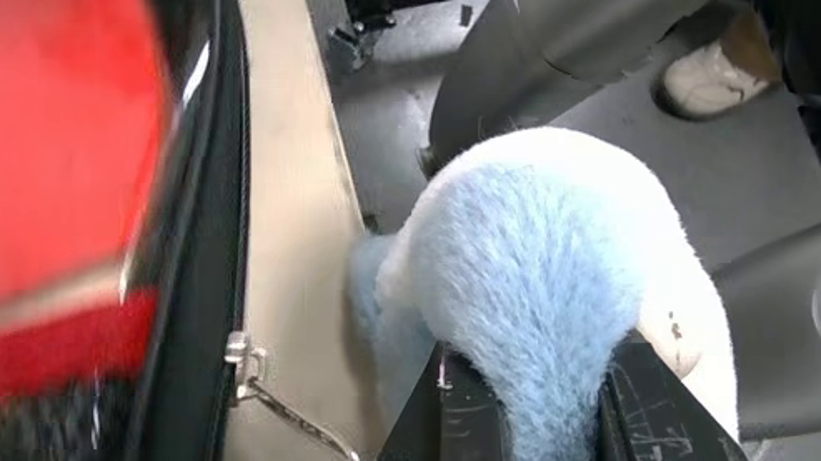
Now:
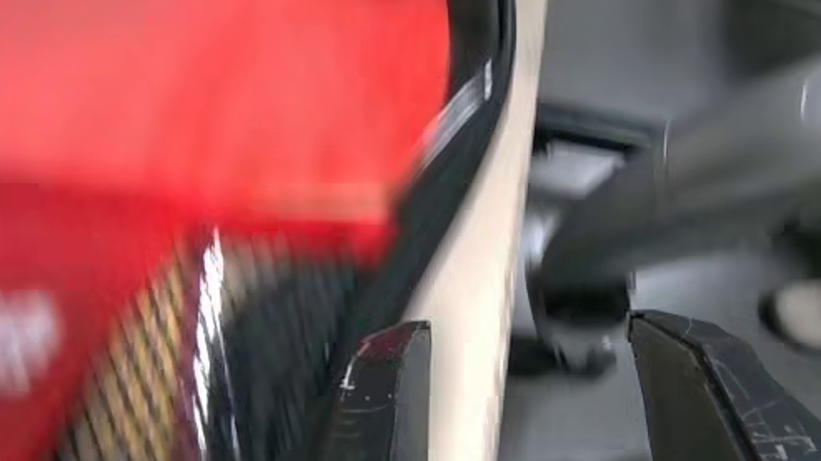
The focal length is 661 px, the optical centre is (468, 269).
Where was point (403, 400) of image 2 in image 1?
on the gripper
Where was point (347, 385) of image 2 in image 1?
on the gripper
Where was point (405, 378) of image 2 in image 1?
on the gripper
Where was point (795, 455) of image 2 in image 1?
on the gripper
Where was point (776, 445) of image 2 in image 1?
on the gripper
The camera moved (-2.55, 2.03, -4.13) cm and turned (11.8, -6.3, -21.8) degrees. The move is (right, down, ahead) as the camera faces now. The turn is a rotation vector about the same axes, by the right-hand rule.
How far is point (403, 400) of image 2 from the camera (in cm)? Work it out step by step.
Match in image 1: it moves with the camera, so can't triangulate
Estimated depth ≈ 8.0 cm
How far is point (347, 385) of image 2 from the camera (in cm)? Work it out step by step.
Match in image 1: it moves with the camera, so can't triangulate
Estimated depth ≈ 8.0 cm
